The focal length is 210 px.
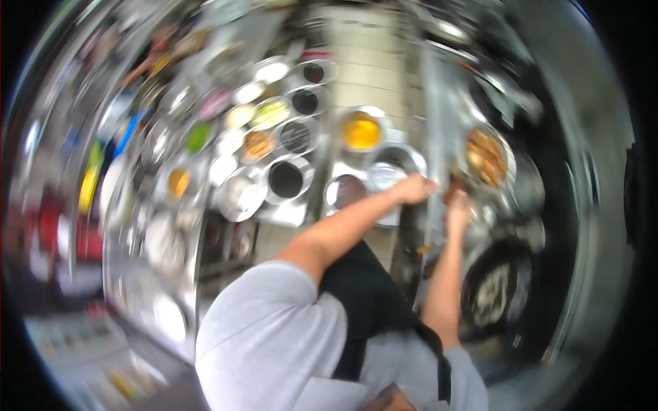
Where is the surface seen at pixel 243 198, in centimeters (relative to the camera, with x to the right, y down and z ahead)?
(-29.7, 1.0, 77.5)

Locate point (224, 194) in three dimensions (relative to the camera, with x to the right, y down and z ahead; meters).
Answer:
(-0.345, -0.006, 0.703)

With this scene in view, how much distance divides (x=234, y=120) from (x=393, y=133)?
2.591ft

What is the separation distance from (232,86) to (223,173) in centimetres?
42.8

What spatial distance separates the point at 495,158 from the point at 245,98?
1.047 m

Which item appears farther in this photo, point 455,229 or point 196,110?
point 196,110

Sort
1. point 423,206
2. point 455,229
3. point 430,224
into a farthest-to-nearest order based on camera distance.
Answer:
point 423,206
point 430,224
point 455,229

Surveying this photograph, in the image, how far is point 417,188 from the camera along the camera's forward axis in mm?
499

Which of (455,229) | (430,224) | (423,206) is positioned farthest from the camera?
(423,206)

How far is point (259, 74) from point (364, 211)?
75.4 cm

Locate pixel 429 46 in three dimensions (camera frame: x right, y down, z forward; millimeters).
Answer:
(676, -929, 928)

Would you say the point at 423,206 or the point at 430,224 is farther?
the point at 423,206

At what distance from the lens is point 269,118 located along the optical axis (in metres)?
0.775

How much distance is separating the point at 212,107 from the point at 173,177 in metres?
0.353

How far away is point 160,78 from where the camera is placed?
2.723ft

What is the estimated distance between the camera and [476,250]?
27.34 inches

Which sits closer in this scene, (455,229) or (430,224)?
(455,229)

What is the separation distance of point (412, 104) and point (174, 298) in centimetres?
199.2

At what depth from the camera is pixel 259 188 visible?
725mm

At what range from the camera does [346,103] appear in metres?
1.590

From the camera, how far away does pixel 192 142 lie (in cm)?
77.6

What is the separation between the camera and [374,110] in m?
0.904

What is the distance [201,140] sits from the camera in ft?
2.553
